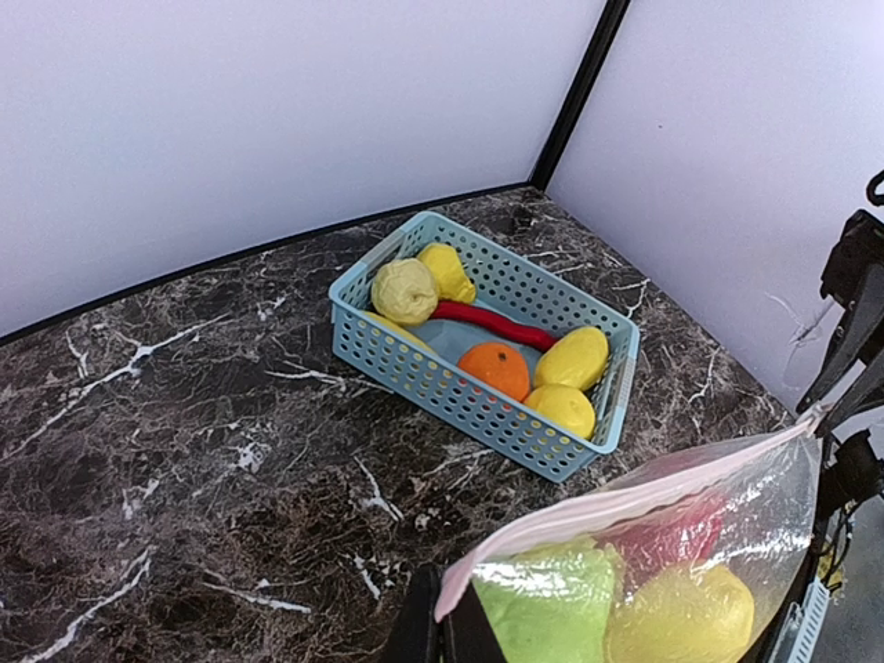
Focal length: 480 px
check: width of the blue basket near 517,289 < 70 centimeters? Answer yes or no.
Yes.
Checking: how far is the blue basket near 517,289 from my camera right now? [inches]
I'd say 22.3 inches.
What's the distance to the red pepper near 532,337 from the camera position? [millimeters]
Estimated at 554 millimeters.
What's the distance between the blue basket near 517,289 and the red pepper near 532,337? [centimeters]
About 6.2 centimeters.
